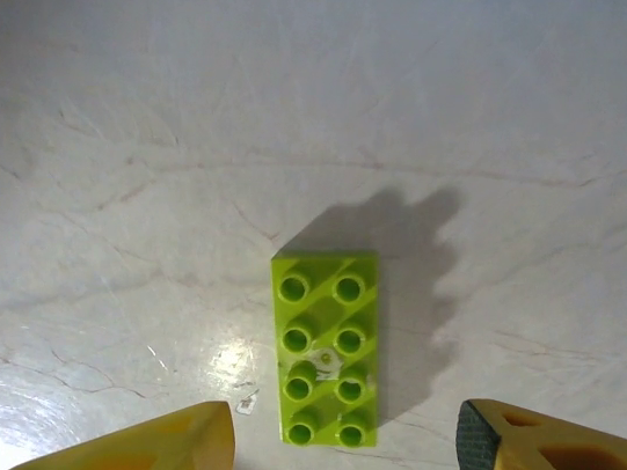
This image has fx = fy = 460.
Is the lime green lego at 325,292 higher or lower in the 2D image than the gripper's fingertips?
higher

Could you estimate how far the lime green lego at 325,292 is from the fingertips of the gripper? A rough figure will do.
2 inches

